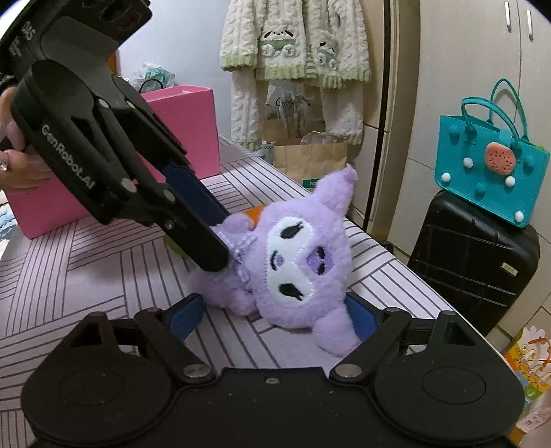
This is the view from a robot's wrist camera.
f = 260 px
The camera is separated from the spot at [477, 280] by 47.2 cm.
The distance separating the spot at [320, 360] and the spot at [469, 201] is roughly 60.5 cm.
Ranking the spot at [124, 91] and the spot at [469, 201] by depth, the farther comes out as the spot at [469, 201].
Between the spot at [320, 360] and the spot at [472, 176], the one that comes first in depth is the spot at [320, 360].
